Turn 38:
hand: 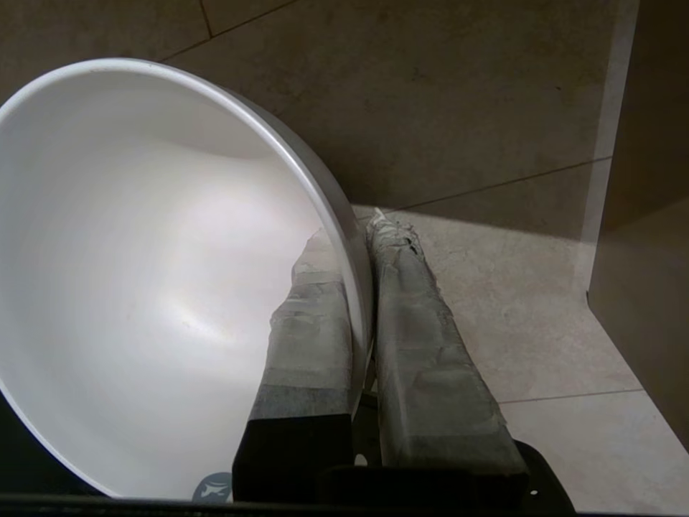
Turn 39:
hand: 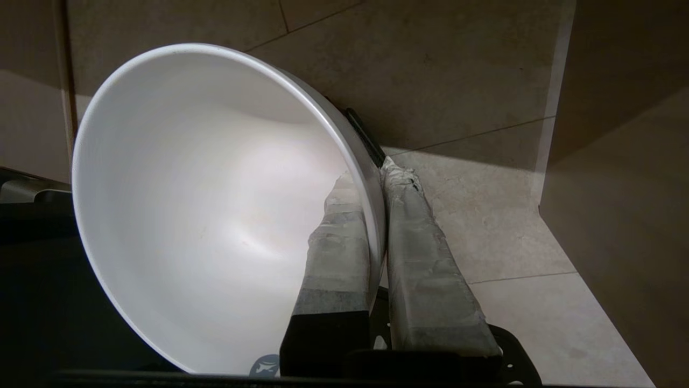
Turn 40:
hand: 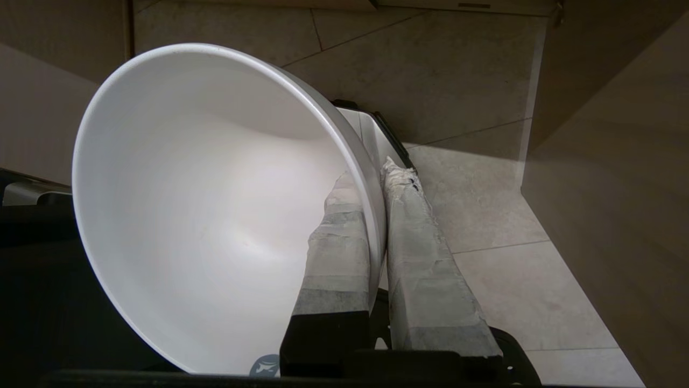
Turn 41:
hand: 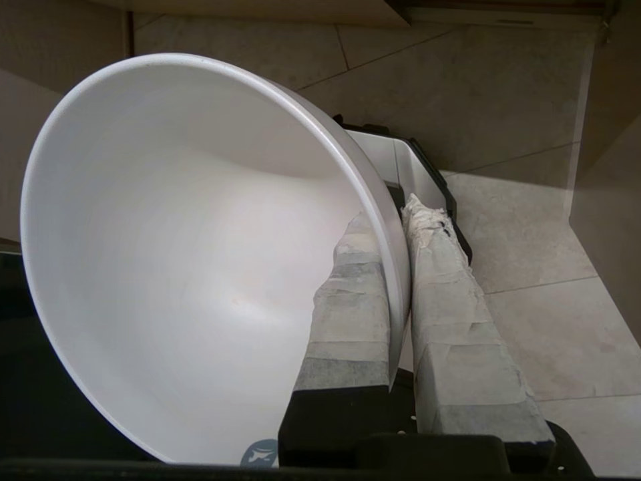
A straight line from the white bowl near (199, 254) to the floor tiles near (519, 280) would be 106.5cm long.
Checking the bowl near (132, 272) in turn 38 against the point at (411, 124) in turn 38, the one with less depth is the bowl near (132, 272) in turn 38.
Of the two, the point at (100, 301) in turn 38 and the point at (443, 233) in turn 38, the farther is the point at (443, 233) in turn 38.
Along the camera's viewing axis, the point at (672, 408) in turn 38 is 35.4cm out.
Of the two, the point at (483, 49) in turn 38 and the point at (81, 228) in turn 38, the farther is the point at (483, 49) in turn 38.
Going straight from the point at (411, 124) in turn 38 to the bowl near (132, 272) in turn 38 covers 57.1cm.
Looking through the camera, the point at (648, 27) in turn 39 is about 34.1cm away.
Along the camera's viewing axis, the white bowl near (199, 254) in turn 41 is 17.2cm out.
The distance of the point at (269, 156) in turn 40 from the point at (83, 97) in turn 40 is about 126.4cm.
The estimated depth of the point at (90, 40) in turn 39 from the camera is 98.7cm.
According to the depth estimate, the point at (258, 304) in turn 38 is 16.2cm from the camera.
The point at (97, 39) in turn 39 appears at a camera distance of 97.8cm.
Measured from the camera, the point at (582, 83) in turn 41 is 91.4cm away.
